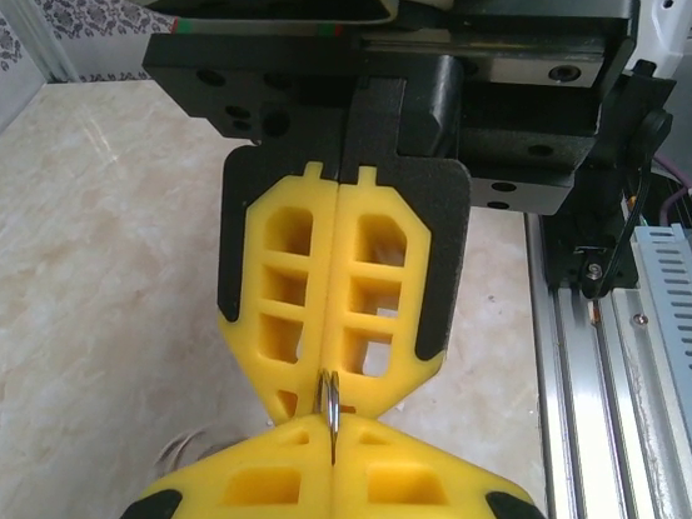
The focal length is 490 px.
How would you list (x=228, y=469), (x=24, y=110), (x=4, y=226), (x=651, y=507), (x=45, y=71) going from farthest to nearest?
(x=45, y=71) → (x=24, y=110) → (x=4, y=226) → (x=651, y=507) → (x=228, y=469)

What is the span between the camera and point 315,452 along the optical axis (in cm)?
7.5

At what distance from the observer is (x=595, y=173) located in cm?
40.6

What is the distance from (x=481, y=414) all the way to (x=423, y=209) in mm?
300

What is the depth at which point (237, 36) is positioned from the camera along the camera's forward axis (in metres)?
0.11

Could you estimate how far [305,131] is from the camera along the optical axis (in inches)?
4.12

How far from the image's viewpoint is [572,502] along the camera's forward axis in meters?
0.32

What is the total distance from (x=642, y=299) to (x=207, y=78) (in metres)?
0.40

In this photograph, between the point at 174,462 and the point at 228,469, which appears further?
the point at 174,462

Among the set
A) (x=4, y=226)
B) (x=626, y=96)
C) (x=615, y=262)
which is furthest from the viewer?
(x=4, y=226)

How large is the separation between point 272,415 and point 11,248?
55.5 centimetres

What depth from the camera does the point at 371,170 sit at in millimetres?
99

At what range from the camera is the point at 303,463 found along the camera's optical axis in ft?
0.24

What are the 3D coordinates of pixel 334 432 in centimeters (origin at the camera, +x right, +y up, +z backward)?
(-0.2, -2.9, -8.2)

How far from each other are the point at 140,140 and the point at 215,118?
564 millimetres

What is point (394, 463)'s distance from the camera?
2.86 inches

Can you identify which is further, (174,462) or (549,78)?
(174,462)

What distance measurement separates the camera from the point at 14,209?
574 millimetres

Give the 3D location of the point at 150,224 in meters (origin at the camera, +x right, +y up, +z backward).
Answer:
(-0.213, 0.038, -0.529)

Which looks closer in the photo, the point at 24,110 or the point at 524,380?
the point at 524,380

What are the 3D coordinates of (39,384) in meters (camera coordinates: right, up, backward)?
(-0.269, -0.110, -0.418)

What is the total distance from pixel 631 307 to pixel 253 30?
39.1 centimetres

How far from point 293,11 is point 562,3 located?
0.05 metres
